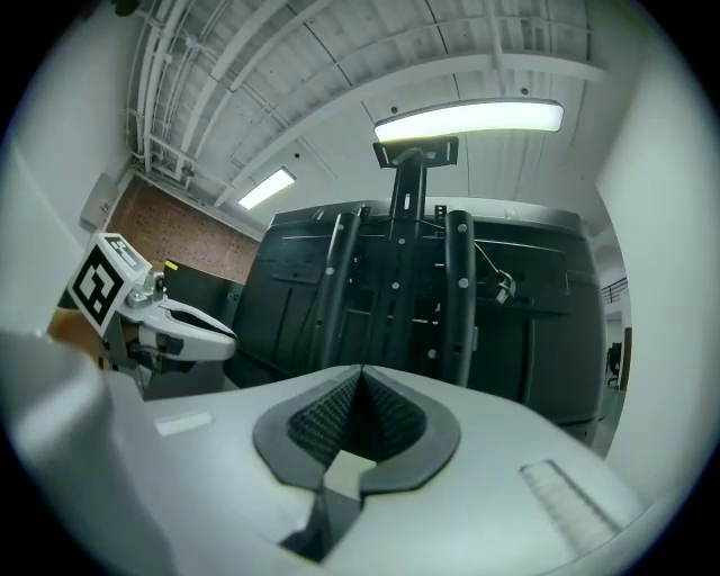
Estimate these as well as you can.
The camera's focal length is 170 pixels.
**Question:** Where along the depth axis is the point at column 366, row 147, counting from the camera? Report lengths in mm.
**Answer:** 1416 mm

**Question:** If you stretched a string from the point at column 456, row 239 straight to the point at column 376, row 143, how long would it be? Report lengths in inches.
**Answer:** 16.9 in

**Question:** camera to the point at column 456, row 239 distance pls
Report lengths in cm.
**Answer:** 24.1 cm

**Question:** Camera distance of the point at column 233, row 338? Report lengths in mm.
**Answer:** 171 mm

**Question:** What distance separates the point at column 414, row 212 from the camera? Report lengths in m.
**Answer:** 0.322 m

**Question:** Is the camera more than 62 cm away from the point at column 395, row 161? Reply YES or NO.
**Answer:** NO

